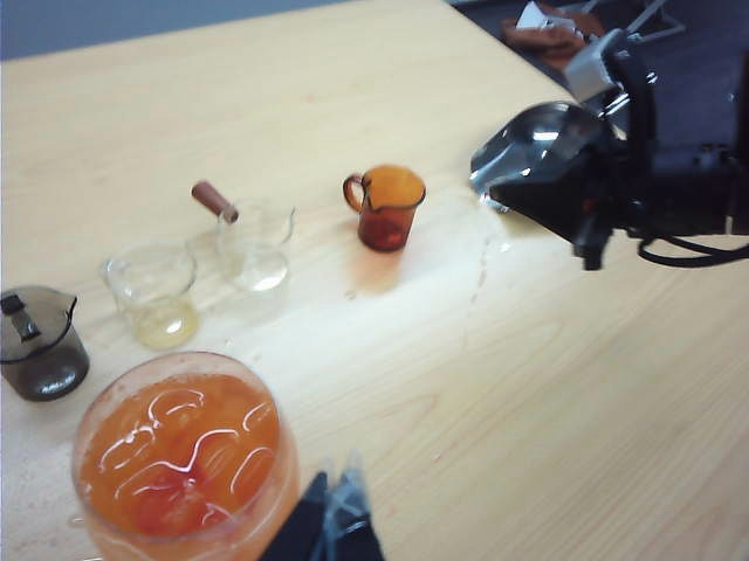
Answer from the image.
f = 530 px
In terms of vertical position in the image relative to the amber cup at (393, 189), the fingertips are further down.
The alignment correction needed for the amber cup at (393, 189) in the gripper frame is 0.014 m to the right and 0.083 m down.
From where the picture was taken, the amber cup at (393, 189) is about 0.487 m away.
